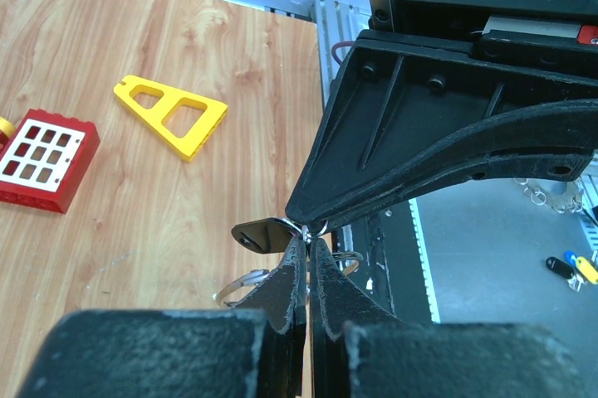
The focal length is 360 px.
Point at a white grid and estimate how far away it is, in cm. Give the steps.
Position in the image: (50, 133)
Edge pixels: (11, 142), (67, 170)
Size in the image = √((67 - 11)² + (170 - 142)²) = 63 px
Real size ≈ 6.0 cm
Depth = focal length × real size / size in the image = 360 × 6.0 / 63 = 34.3 cm
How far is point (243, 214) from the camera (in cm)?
43.0
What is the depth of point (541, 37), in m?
0.12
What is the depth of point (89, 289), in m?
0.34
